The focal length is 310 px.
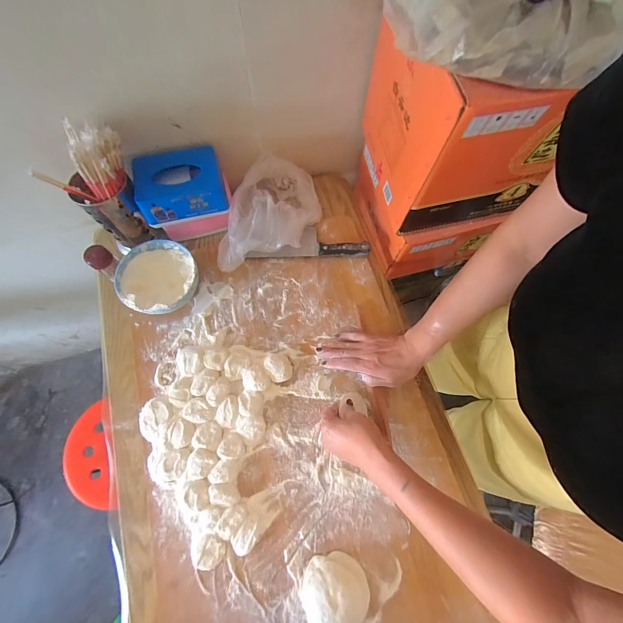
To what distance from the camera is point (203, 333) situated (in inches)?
23.73

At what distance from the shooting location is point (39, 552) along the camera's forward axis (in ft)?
3.466

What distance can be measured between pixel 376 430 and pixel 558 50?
47.1 centimetres

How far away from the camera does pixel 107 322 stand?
0.636 meters

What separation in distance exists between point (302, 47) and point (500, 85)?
13.26 inches

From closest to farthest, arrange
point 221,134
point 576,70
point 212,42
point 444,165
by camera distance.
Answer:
point 576,70, point 444,165, point 212,42, point 221,134

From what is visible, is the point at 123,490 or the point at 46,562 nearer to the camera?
the point at 123,490

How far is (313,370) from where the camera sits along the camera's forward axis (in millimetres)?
584

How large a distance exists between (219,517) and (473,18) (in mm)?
709

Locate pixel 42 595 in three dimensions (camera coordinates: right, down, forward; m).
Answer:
(-0.872, 0.920, 1.003)

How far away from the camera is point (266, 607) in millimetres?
460

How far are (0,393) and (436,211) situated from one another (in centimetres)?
170.9

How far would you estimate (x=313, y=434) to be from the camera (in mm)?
545

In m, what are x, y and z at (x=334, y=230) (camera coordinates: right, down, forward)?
(0.051, -0.180, 0.689)

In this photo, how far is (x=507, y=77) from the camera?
12.96 inches

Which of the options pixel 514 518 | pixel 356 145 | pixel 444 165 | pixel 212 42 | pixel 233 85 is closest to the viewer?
pixel 444 165

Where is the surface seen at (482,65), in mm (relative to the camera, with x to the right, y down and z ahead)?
(181, -260, 328)

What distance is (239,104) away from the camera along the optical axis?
0.578m

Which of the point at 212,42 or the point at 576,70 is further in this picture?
the point at 212,42

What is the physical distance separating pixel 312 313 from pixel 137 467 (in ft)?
1.358

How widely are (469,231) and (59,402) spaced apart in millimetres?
1540

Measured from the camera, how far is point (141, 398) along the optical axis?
0.561 meters

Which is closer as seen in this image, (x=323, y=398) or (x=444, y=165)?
(x=444, y=165)
